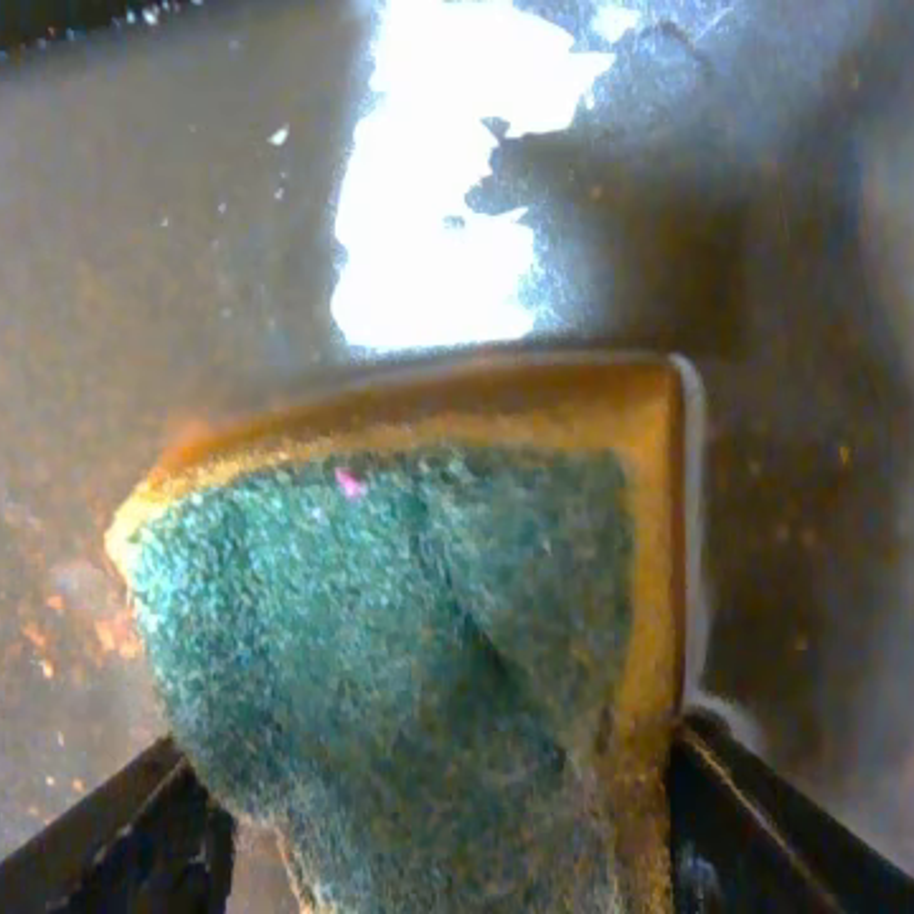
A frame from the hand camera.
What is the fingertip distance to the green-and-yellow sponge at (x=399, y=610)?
2.9 centimetres

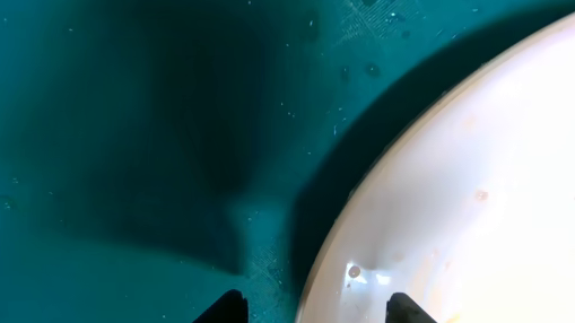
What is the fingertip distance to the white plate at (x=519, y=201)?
6.3 centimetres

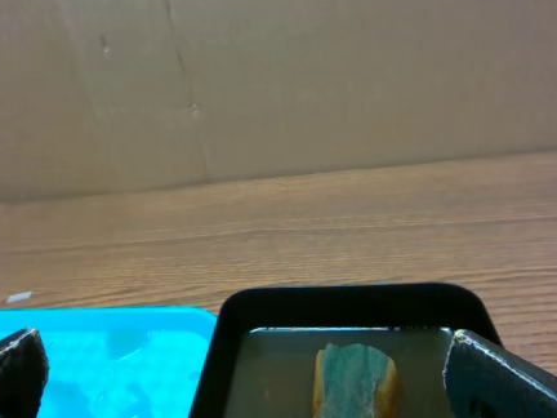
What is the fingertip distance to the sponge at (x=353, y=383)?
19.4 centimetres

